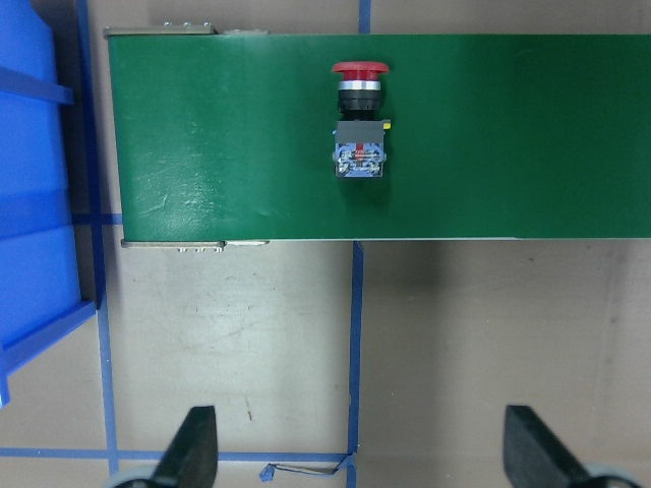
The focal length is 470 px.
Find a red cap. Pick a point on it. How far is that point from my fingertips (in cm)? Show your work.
Where the fingertips would meet: pixel (364, 415), depth ≈ 16.0 cm
Red cap: pixel (356, 70), depth ≈ 33.7 cm
Forward = object depth − fingertip depth = 33.7 − 16.0 = 17.7 cm
Right of the fingertips ≈ 0.8 cm
Down from the fingertips ≈ -18.3 cm
Distance = √(forward² + right² + down²) = √(17.7² + 0.8² + (-18.3)²) = 25.5 cm
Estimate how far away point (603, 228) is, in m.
0.361
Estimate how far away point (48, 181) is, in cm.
38.8
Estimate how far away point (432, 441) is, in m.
0.470
